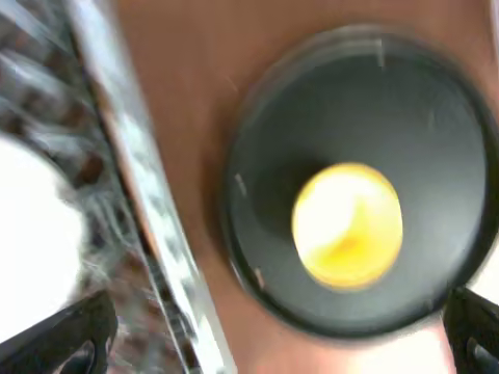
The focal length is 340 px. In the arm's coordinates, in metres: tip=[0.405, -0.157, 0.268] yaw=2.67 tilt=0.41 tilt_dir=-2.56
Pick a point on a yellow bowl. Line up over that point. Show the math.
Yellow bowl: pixel (347, 211)
Going straight down, the gripper lands at: (227, 192)
Error right in the picture ~ 0.137 m
Error up in the picture ~ -0.024 m
Picture right, in the arm's axes = (cos(yaw), sin(yaw)) = (cos(2.67), sin(2.67)) = (-0.891, 0.454)
Picture up, in the arm's axes = (-sin(yaw), cos(yaw)) = (-0.454, -0.891)
Move = error right * picture right + error up * picture up = 0.137 * (-0.891, 0.454) + (-0.024) * (-0.454, -0.891) = (-0.111, 0.084) m
New position = tip + move = (0.405, -0.157) + (-0.111, 0.084) = (0.294, -0.073) m
Length of the move = sqrt((-0.111)**2 + 0.084**2) = 0.139 m
Lined up to begin with (within 0.02 m)? 0.139 >= 0.02, so no
